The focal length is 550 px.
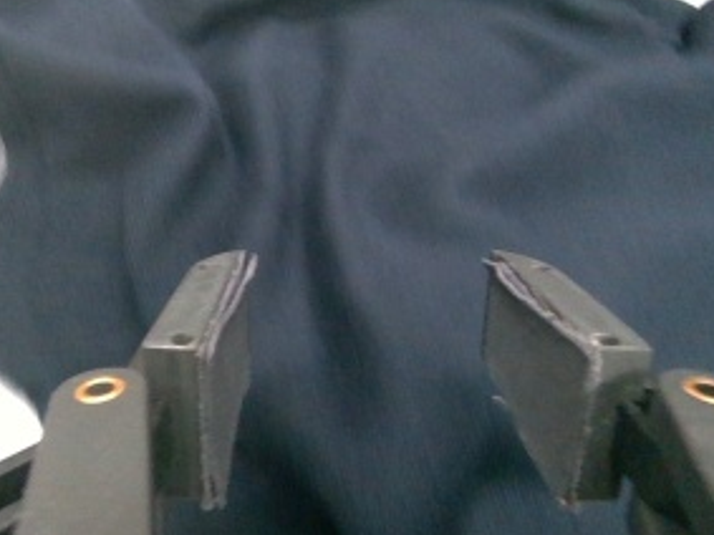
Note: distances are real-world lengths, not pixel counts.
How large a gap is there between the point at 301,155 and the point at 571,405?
155mm

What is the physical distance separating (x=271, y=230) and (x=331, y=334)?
44 millimetres

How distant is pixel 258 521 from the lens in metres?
0.12

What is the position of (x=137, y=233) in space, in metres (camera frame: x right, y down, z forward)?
(-0.071, -0.011, 0.170)

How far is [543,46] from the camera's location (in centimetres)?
26.8

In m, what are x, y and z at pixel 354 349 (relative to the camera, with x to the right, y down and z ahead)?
(-0.001, 0.024, 0.161)

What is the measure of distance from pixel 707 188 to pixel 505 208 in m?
0.09

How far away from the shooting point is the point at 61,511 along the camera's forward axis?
50 mm

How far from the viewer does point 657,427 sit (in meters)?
0.07

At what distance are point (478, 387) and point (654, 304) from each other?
78 millimetres

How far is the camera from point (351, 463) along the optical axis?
0.13 m

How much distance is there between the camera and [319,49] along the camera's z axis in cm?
24.9

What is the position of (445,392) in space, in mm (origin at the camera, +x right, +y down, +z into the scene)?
(23, 33, 149)

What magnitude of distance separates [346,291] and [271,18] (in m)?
0.15

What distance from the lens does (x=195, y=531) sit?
0.12 m

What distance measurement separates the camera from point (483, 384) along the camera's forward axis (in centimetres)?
15.4

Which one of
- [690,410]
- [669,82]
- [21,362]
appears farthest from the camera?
[669,82]

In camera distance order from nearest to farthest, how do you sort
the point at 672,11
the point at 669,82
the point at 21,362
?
the point at 21,362 → the point at 669,82 → the point at 672,11

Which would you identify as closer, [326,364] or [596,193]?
[326,364]

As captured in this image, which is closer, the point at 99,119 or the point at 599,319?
the point at 599,319

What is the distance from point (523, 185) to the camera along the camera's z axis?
0.21 meters

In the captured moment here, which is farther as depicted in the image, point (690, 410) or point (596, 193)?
point (596, 193)

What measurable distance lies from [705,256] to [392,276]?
11.6 centimetres
